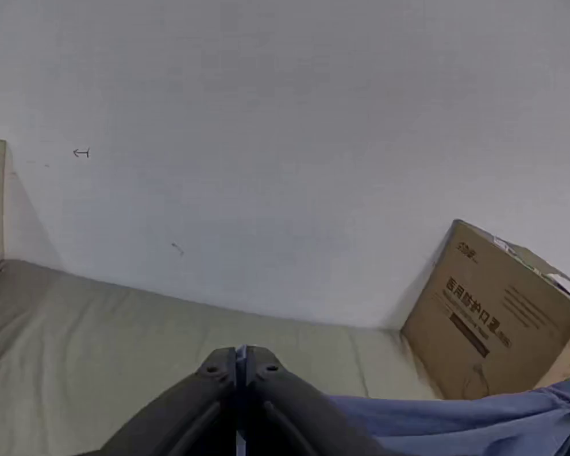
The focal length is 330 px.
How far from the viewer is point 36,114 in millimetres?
689

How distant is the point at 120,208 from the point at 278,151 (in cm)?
48.0

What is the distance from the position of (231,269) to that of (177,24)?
72.8cm

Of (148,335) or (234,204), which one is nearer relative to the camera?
(148,335)

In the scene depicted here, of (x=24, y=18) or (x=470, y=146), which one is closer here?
(x=24, y=18)

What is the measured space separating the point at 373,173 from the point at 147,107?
68.5 centimetres

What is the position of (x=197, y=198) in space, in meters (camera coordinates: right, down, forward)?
(-0.244, -0.082, 0.893)

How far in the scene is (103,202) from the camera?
0.83m

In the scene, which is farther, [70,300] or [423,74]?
[423,74]

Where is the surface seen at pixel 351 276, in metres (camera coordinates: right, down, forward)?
(0.233, 0.167, 1.114)

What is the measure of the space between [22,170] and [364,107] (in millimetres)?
1029

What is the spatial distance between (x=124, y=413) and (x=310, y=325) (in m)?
0.69

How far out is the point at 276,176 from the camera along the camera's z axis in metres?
0.92

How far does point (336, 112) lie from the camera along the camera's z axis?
885 mm

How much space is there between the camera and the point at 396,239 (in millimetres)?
1098

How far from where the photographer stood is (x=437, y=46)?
2.843 feet

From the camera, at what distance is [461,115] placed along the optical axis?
97.3cm

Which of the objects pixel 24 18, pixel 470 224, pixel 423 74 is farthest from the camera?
pixel 470 224

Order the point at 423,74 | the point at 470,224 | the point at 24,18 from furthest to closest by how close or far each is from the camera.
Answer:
the point at 470,224, the point at 423,74, the point at 24,18

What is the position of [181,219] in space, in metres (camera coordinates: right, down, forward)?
(-0.295, -0.025, 0.905)

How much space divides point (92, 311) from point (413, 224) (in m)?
1.05

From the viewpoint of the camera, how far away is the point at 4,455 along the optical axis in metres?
0.32

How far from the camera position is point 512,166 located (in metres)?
1.11
